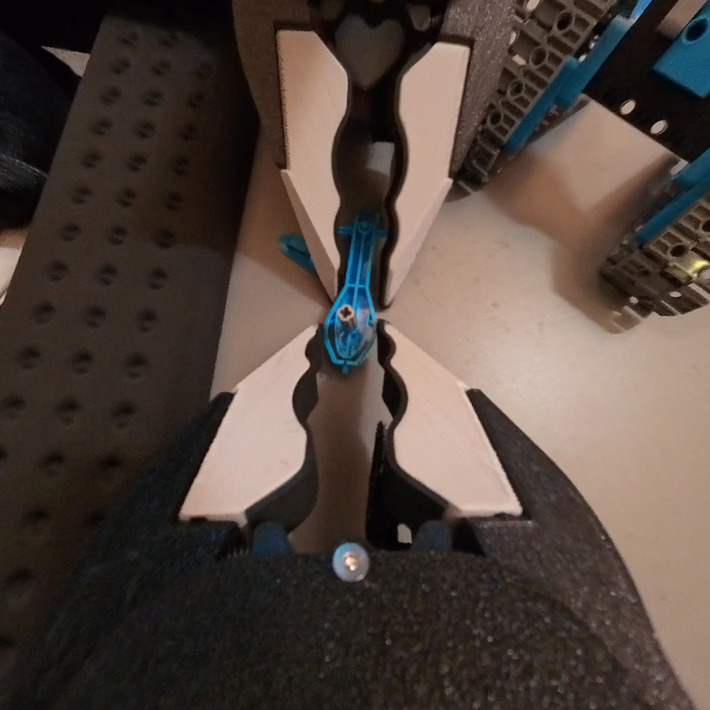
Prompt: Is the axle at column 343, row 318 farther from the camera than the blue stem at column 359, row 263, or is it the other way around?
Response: the blue stem

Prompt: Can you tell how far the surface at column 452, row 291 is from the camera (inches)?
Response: around 7 inches

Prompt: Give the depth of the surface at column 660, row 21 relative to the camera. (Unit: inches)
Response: around 5 inches

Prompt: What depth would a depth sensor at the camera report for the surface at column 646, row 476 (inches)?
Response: around 6 inches

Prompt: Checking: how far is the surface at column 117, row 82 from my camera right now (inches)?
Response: around 7 inches

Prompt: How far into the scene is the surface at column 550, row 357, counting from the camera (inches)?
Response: around 7 inches

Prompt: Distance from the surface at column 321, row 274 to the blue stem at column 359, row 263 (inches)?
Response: around 1 inch

